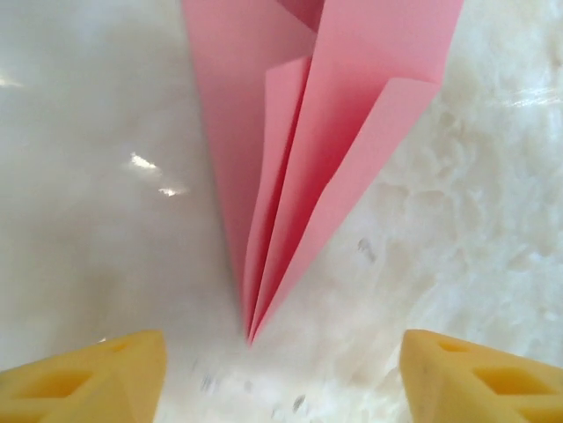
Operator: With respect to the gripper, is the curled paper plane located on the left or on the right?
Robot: right
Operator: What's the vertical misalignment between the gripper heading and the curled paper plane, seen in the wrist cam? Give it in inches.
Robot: 2.4 up
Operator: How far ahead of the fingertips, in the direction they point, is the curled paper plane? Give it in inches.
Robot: 2.0
